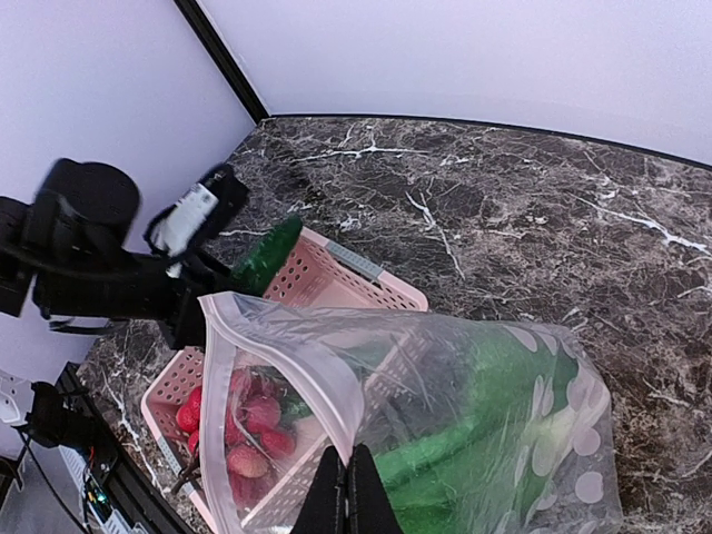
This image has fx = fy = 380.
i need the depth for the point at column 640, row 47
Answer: 32.3cm
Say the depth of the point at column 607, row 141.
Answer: 45.2cm
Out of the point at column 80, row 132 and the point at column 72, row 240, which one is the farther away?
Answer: the point at column 80, row 132
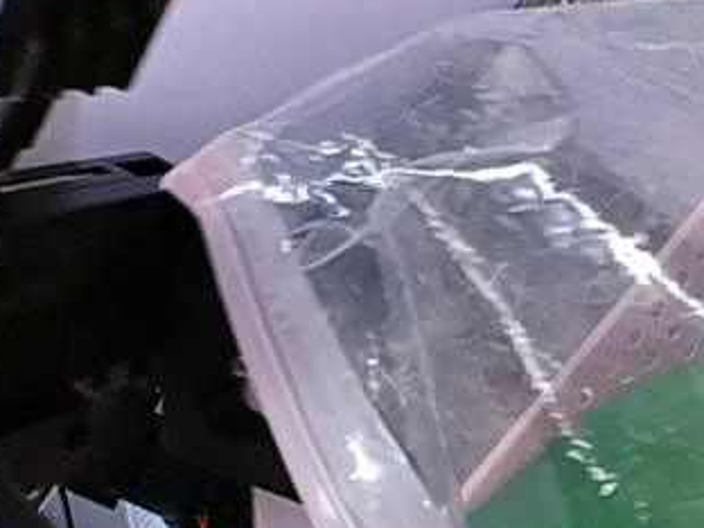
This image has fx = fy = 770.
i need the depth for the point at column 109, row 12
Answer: 12.3cm
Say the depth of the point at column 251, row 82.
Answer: 63.1cm
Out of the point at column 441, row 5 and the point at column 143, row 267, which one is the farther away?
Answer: the point at column 441, row 5
